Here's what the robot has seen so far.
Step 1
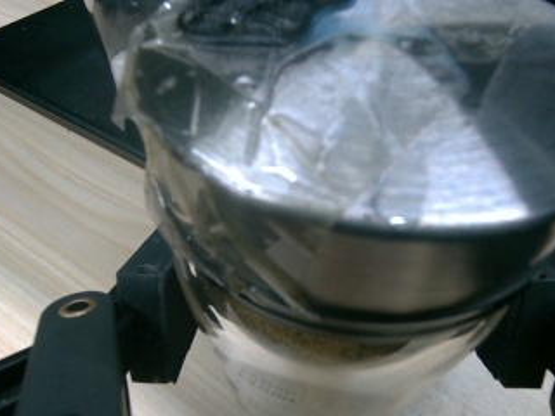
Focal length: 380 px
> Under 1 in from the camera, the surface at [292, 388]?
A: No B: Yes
A
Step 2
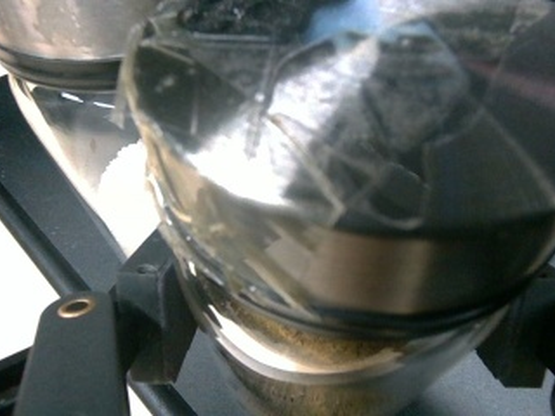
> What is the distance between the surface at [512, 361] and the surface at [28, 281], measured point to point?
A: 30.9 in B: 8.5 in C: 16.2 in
B
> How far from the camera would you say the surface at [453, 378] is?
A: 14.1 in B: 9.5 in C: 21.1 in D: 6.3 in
D
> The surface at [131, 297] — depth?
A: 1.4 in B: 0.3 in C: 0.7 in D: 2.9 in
D
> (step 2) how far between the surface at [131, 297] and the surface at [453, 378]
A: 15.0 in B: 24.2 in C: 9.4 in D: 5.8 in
D
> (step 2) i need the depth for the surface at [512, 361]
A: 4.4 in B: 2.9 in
B
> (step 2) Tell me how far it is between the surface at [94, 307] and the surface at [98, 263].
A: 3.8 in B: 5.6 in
B
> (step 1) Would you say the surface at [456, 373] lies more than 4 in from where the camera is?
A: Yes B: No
A
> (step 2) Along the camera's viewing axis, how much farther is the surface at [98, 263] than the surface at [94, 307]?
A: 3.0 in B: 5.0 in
B
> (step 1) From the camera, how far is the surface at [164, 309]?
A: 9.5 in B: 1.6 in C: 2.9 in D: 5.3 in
C
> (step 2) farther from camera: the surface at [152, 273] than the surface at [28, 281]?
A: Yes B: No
B
